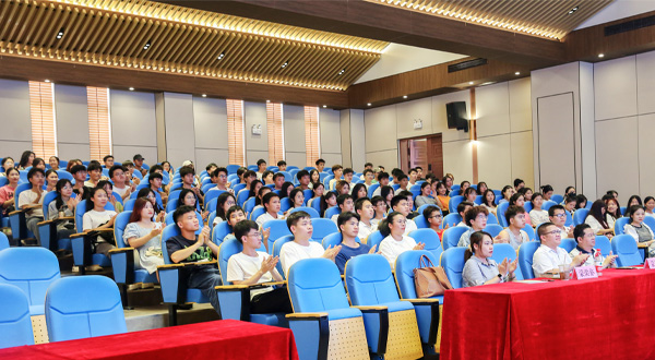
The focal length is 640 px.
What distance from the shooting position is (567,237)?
676cm

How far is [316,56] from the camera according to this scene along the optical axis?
13.6 metres

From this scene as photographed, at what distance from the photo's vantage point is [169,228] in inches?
194

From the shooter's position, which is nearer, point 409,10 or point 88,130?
point 409,10

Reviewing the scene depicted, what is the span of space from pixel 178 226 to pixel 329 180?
6041 millimetres

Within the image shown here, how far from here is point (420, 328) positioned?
4.18 meters

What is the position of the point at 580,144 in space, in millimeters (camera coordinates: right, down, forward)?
(4400, -618, 11195)

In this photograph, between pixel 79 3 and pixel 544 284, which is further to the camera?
pixel 79 3

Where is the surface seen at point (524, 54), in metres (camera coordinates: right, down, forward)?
(3.25, -2.08, 10.60)

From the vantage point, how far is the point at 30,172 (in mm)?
6773

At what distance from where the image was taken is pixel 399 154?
1495cm

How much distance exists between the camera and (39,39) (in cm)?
1062

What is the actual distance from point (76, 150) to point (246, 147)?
3.55 metres

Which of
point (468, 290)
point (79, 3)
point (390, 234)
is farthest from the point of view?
point (79, 3)

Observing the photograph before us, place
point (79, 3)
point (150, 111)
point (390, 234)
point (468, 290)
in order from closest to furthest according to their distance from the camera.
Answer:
1. point (468, 290)
2. point (390, 234)
3. point (79, 3)
4. point (150, 111)

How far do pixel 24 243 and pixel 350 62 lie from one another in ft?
30.6

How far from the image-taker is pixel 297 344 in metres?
3.72

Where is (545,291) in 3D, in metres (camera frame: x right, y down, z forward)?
(1.14, 0.59, 3.37)

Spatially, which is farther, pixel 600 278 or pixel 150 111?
pixel 150 111

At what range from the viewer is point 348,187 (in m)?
8.64

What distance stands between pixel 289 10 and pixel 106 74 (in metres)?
5.24

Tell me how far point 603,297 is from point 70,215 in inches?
189

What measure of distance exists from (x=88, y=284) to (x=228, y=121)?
10.7 meters
